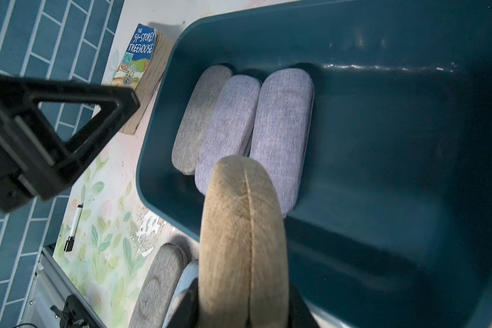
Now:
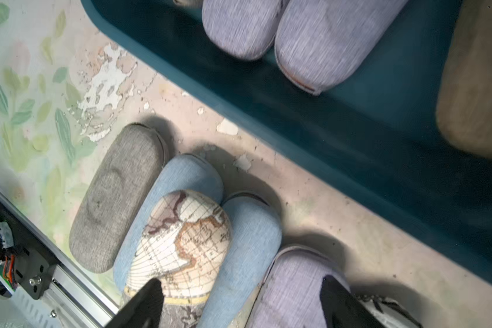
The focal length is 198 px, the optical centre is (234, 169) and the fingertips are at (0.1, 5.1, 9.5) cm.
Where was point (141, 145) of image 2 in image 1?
[169, 258]
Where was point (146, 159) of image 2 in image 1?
[172, 268]
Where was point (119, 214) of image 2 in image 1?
[158, 309]
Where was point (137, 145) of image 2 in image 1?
[167, 258]
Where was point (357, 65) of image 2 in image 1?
[295, 198]
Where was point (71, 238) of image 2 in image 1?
out of view
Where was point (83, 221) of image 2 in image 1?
[136, 317]
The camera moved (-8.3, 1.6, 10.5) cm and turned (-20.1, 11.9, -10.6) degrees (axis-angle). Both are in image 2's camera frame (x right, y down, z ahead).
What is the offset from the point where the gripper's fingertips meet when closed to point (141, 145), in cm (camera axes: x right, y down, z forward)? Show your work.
Match in image 1: (169, 258)
Lens distortion: small, but non-square pixels can throw off triangulation
Estimated depth ≈ 18.2 cm
Right of the camera = (x - centre x) · depth / focal length = (141 - 234) · 18.2 / 198 = -8.5 cm
Down from the camera = (y - centre y) · depth / focal length = (145 - 169) · 18.2 / 198 = -2.2 cm
From the fingertips = (right, down, depth) - fingertips = (-8.5, -2.2, 18.2) - (0.1, 5.1, 9.5) = (-8.6, -7.3, 8.7) cm
Between the fingers? no
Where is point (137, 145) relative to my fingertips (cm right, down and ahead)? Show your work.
Match in image 1: (167, 258)
Lens distortion: small, but non-square pixels can throw off triangulation
Estimated depth ≈ 18.3 cm
Right of the camera = (x - centre x) · depth / focal length = (137 - 234) · 18.3 / 198 = -9.0 cm
Down from the camera = (y - centre y) · depth / focal length = (145 - 169) · 18.3 / 198 = -2.2 cm
From the fingertips = (right, down, depth) - fingertips = (-9.0, -2.2, 18.3) - (0.1, 5.1, 9.5) = (-9.1, -7.3, 8.8) cm
Between the fingers? no
